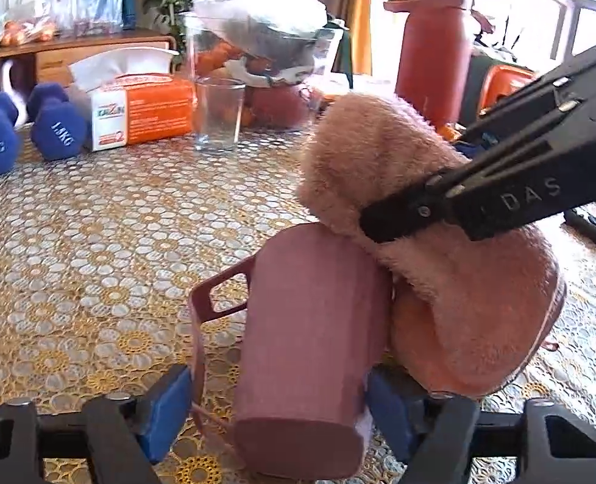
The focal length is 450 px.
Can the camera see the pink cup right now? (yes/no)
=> yes
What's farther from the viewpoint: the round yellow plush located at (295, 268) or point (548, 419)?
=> not visible
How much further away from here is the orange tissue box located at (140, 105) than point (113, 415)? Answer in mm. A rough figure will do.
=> 392 mm
